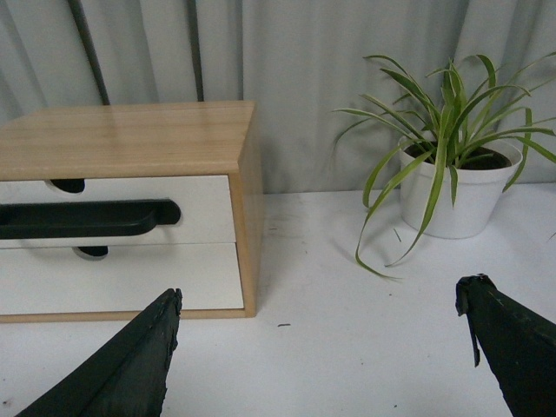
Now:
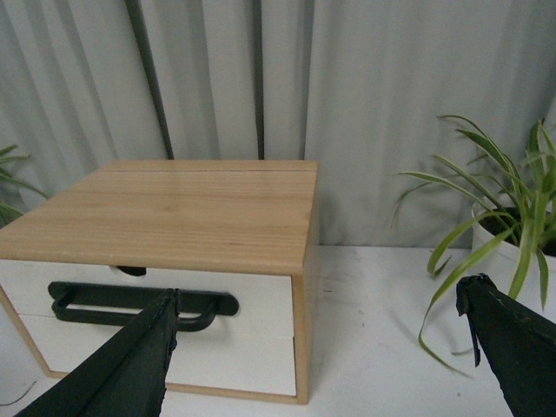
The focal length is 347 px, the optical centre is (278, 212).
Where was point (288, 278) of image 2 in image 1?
[225, 177]
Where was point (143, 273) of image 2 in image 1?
[82, 188]
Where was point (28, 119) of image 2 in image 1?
out of view
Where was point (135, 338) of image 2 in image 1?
on the gripper
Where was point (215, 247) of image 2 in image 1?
[153, 156]
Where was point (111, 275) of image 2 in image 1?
[48, 192]
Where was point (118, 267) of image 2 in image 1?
[55, 182]
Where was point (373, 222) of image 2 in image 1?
[312, 166]
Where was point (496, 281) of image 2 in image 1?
[420, 202]
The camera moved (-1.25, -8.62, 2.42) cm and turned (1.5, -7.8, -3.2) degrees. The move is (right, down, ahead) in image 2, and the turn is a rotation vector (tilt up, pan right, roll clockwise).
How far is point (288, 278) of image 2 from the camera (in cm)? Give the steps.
In image 1: (225, 177)
Lens distortion: small
Corrected for the turn = (225, 177) rotated by (-1.5, 7.8, 3.2) degrees = (274, 185)
Parallax in y = 185 - 278 = -93 px
Pixels from centre = 185 - 212 = -27 px
Depth = (focal length * move down - pixels from centre * move ahead) / parallax = (347 * (-8.62) - (-27) * 2.42) / (-93) = (-2991.14 - (-65.34)) / (-93) = -2925.8 / (-93) = 31.5 cm
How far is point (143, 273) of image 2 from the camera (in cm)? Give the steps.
In image 1: (82, 188)
Lens distortion: small
Corrected for the turn = (82, 188) rotated by (-1.5, 7.8, 3.2) degrees = (142, 189)
Parallax in y = 189 - 273 = -84 px
Pixels from centre = 189 - 212 = -23 px
Depth = (focal length * move down - pixels from centre * move ahead) / parallax = (347 * (-8.62) - (-23) * 2.42) / (-84) = (-2991.14 - (-55.66)) / (-84) = -2935.48 / (-84) = 34.9 cm
